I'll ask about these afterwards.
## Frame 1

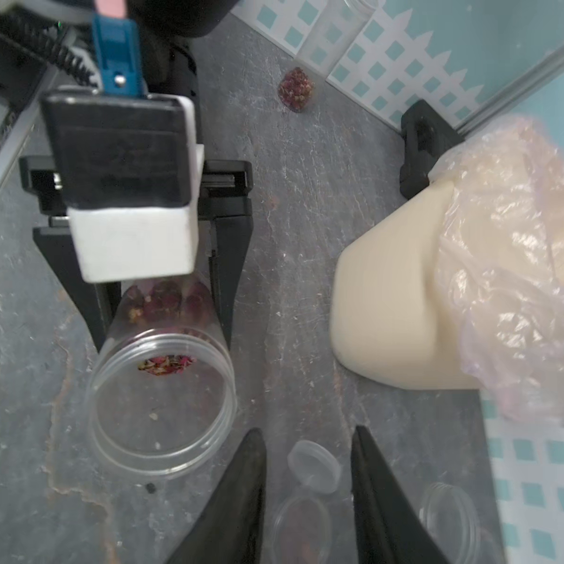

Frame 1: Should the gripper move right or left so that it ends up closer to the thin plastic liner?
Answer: right
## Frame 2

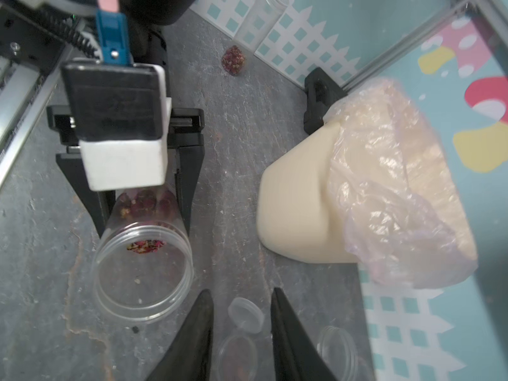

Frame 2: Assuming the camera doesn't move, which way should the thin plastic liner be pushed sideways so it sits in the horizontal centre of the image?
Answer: left
